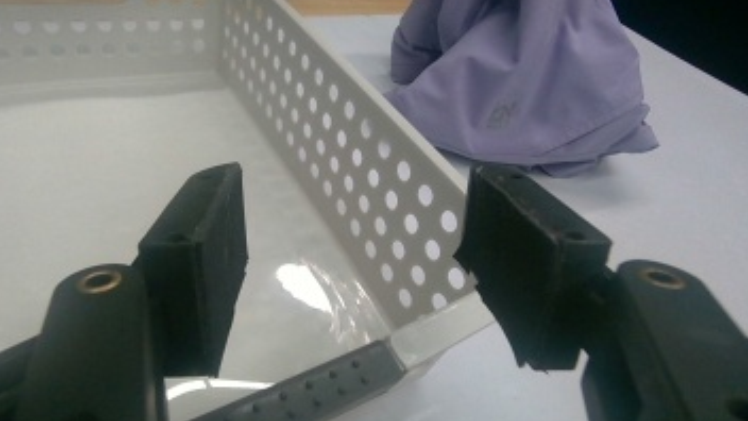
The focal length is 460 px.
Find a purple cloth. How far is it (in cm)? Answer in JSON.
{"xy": [515, 54], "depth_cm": 29.0}
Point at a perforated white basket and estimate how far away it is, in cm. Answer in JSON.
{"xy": [60, 107], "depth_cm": 28.3}
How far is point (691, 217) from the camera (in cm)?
34.1
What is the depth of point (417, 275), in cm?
19.5
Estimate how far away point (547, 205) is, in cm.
8.9
